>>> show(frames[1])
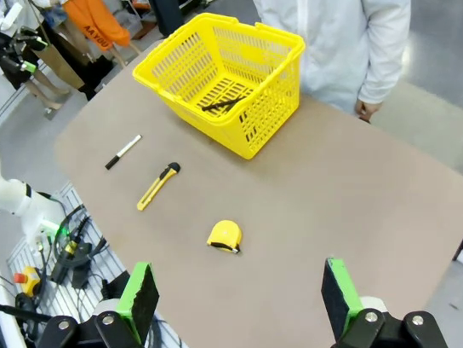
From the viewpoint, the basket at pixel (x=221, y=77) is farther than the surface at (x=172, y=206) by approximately 15.6 cm.
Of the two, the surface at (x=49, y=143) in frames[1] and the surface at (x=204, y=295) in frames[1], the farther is the surface at (x=49, y=143) in frames[1].
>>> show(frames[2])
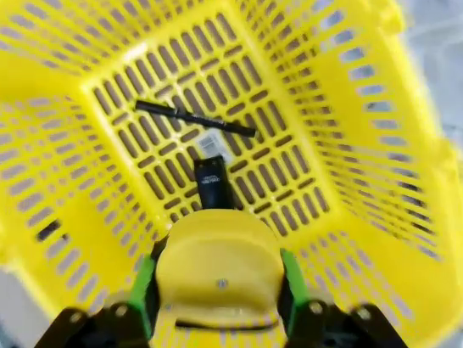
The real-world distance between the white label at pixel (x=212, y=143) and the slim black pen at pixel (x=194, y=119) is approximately 3.1 cm.
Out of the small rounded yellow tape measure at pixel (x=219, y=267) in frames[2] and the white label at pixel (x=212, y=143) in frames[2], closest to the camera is the small rounded yellow tape measure.
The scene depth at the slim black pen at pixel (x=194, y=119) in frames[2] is 30.5 cm.
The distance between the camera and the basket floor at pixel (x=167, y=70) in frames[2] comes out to 30.0 cm.
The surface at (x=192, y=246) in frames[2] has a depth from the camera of 11.5 cm.
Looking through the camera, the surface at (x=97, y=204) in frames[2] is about 24.8 cm away.
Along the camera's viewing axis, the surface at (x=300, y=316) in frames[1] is 49.1 cm out.
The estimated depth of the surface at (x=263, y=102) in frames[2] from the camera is 31.1 cm.
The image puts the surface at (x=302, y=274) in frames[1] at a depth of 52.7 cm.
